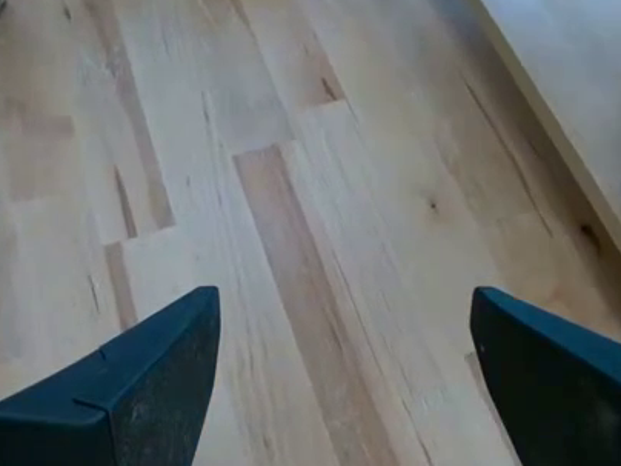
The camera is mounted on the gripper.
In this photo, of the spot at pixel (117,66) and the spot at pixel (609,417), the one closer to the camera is the spot at pixel (609,417).
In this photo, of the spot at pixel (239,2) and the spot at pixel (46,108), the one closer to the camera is the spot at pixel (46,108).
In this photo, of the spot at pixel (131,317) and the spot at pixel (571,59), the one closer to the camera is the spot at pixel (131,317).
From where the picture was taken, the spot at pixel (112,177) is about 298 mm away.
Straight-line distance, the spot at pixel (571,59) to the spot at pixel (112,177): 295 mm.
